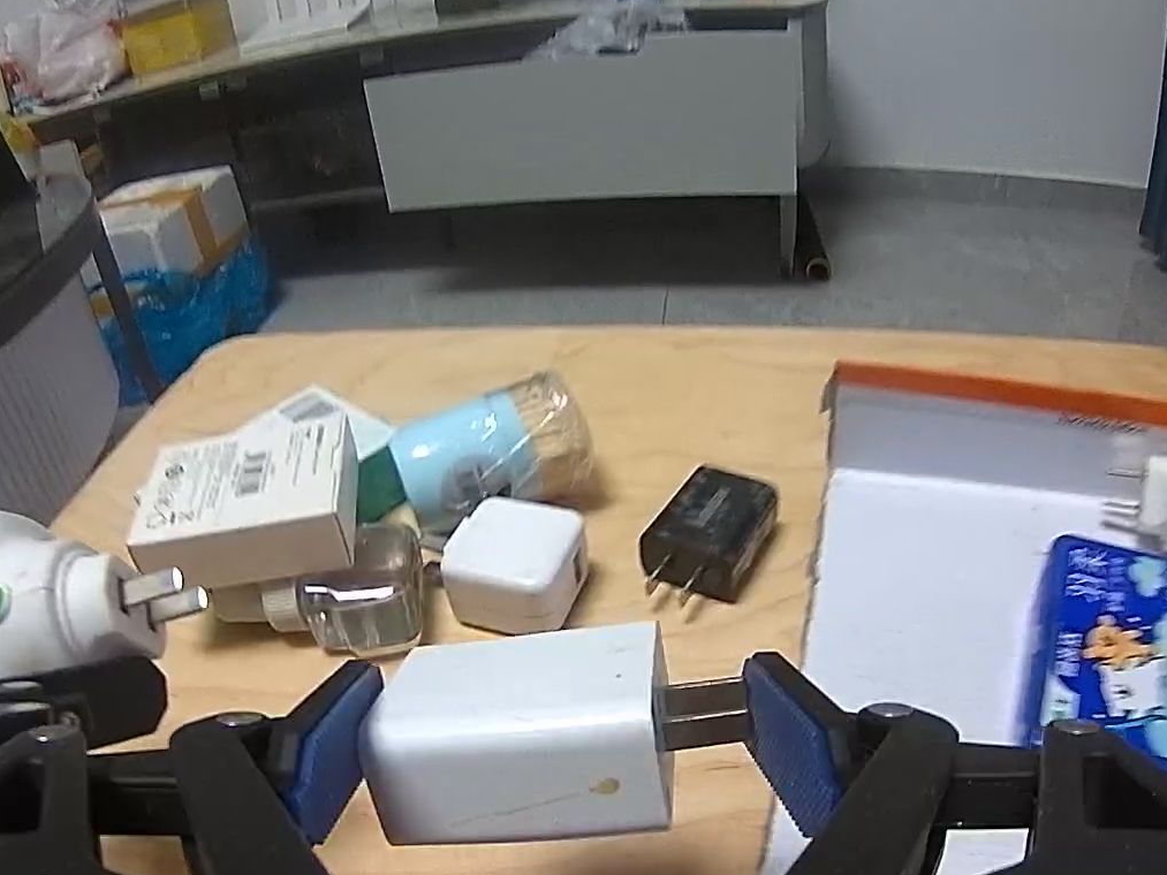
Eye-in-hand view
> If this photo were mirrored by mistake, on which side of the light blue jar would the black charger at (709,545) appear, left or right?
Left
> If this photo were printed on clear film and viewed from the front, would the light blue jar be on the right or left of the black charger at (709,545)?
Left
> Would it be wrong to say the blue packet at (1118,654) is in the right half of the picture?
No
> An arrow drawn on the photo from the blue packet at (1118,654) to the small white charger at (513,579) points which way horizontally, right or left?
Left
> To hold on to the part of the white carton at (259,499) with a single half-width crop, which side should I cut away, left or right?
Right
